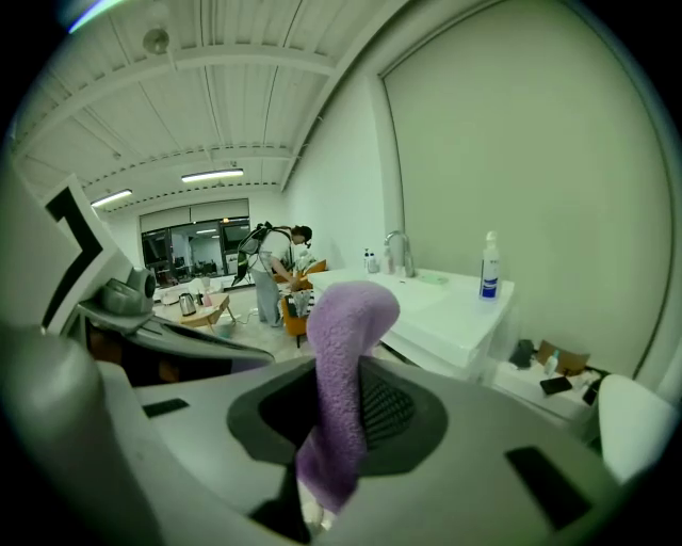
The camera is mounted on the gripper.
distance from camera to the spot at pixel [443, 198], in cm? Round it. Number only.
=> 82
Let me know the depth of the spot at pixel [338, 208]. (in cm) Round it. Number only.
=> 160
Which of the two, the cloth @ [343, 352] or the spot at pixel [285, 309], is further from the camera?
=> spot at pixel [285, 309]
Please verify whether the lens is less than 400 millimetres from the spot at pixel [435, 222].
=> No.
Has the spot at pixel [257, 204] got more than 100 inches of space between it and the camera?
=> Yes.
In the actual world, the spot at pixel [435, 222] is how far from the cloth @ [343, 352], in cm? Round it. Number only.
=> 106
